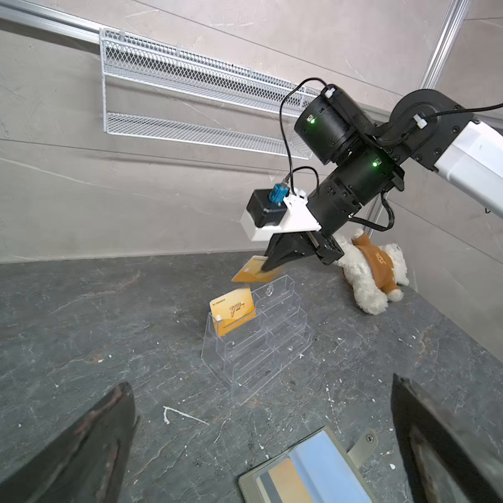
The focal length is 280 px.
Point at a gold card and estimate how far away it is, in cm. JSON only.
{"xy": [232, 306], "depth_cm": 46.9}
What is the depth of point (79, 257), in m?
0.64
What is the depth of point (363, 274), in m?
0.73
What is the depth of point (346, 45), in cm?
69.0
